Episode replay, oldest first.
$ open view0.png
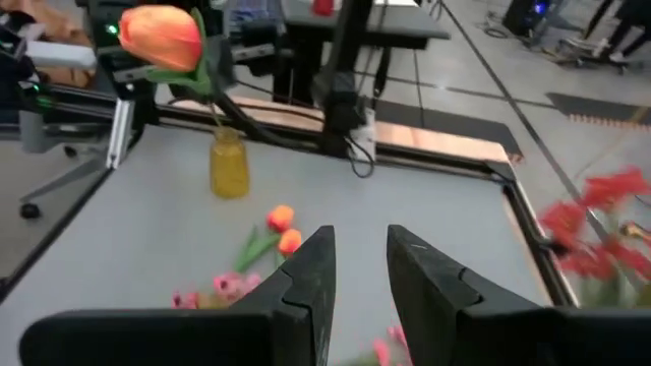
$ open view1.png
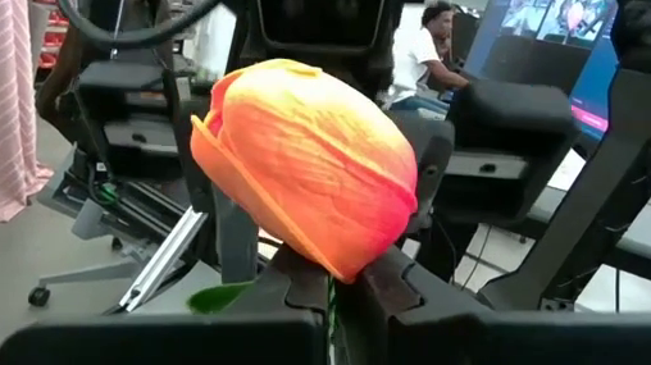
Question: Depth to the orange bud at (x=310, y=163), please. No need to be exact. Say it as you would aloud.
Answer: seventy-eight millimetres

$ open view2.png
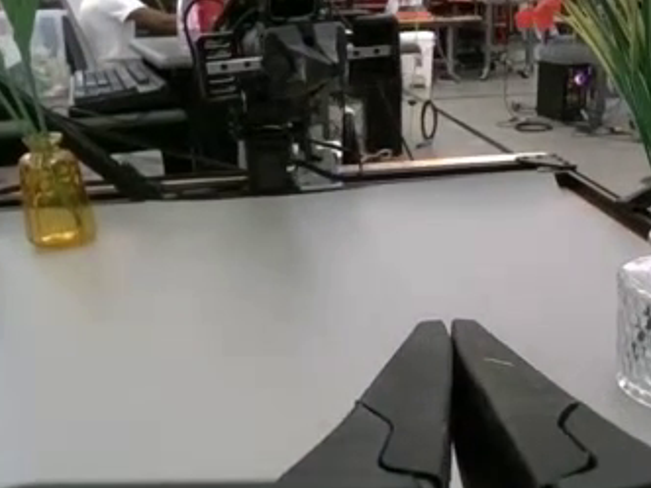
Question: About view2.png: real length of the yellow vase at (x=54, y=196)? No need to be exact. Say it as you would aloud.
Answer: one hundred seventeen millimetres

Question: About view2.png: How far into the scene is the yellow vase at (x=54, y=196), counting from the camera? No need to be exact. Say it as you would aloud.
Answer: six hundred forty-eight millimetres

